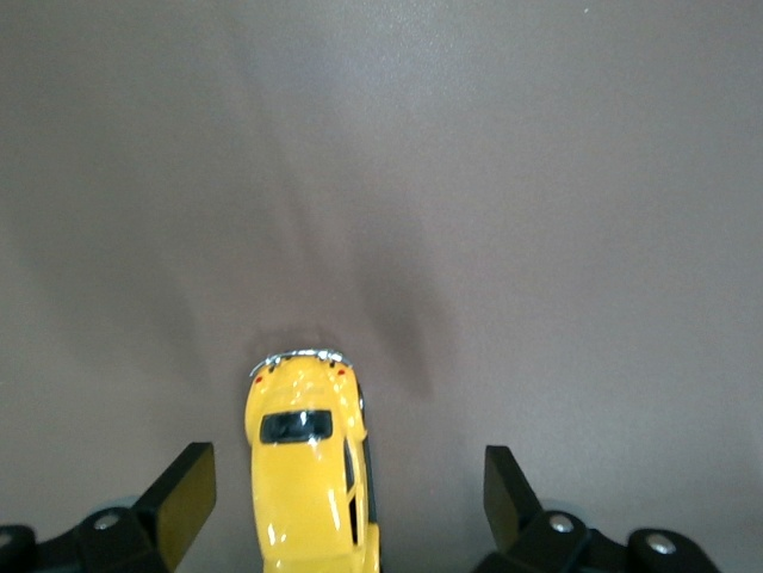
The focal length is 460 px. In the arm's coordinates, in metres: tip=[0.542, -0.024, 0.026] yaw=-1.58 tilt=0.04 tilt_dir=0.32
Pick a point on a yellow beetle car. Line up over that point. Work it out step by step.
Yellow beetle car: at (312, 478)
Where the gripper would land: (354, 450)
Offset right in the picture ≈ -0.014 m
Offset up in the picture ≈ -0.006 m
Picture right, in the arm's axes = (cos(yaw), sin(yaw)) = (cos(-1.58), sin(-1.58)) = (-0.009, -1.000)
Picture up, in the arm's axes = (-sin(yaw), cos(yaw)) = (1.000, -0.009)
Move = offset right * picture right + offset up * picture up = -0.014 * (-0.009, -1.000) + (-0.006) * (1.000, -0.009) = (-0.006, 0.014) m
Goal = tip + move = (0.542, -0.024) + (-0.006, 0.014) = (0.536, -0.010) m
Distance to move = sqrt((-0.006)^2 + 0.014^2) = 0.015 m
Lined up to begin with (within 0.02 m)? 0.015 < 0.02, so yes
